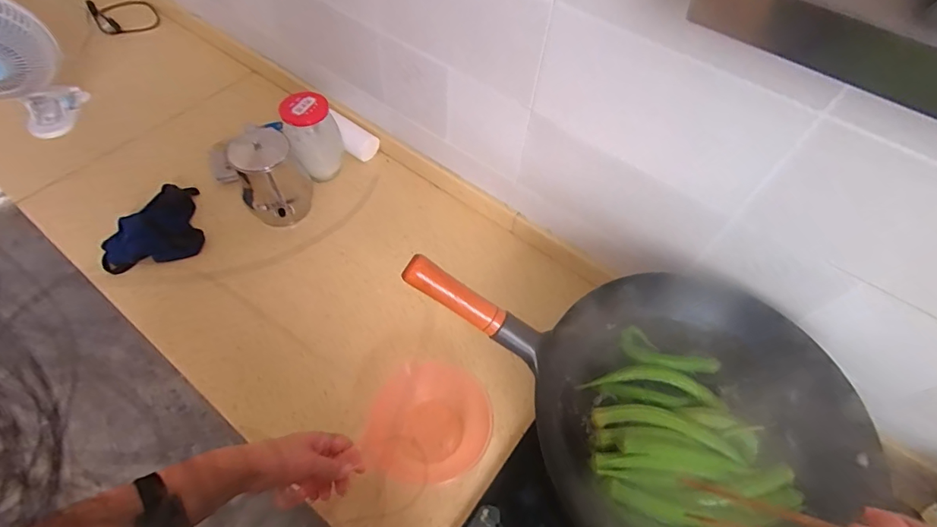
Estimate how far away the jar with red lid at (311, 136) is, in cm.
88.3
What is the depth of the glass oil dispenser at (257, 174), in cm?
80.7
